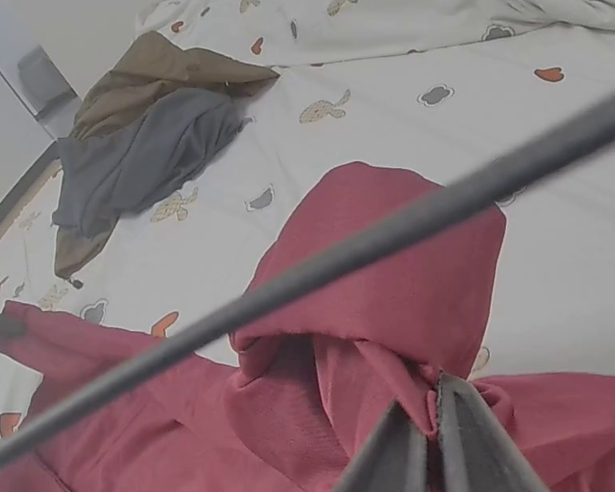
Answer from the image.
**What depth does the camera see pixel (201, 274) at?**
about 47.8 cm

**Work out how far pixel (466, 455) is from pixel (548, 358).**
about 20.9 cm

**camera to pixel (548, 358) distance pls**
about 23.1 cm

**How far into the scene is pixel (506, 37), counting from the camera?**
about 47.6 cm

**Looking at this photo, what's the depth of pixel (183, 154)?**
about 62.7 cm

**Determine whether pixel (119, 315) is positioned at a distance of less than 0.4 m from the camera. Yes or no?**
no

